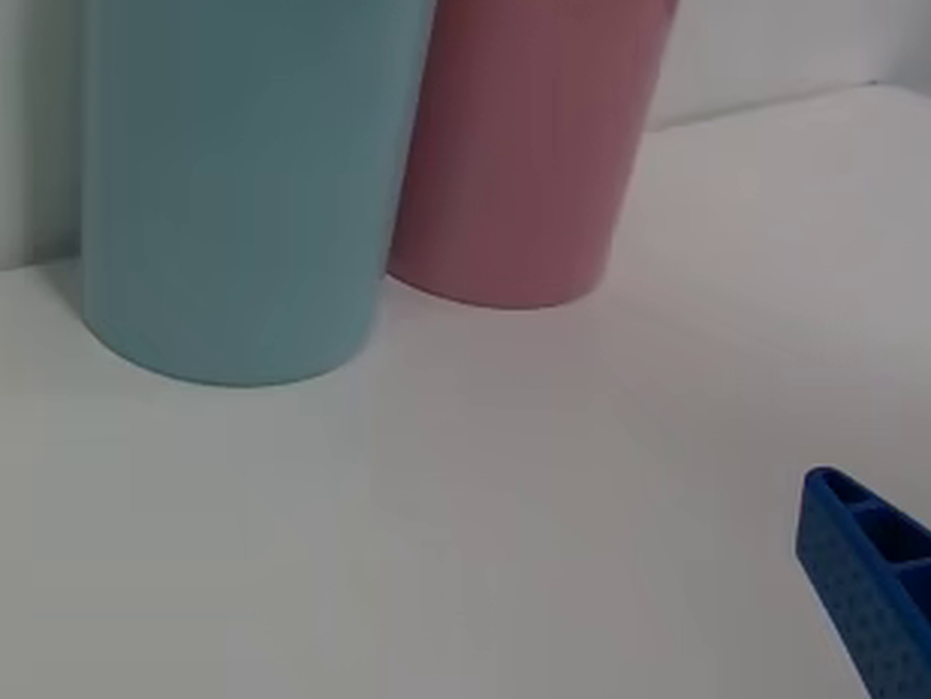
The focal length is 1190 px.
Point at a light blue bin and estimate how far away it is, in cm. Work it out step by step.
Position in the image: (251, 58)
Edge pixels: (89, 89), (409, 129)
Size in pixels = √((409 - 89)² + (129 - 89)²) = 322 px
True size ≈ 14.1 cm
Distance from the camera = focal length × true size / size in pixels = 1190 × 14.1 / 322 = 52.1 cm
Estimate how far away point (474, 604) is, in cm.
43.3
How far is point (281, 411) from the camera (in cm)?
53.4
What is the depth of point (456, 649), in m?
0.411
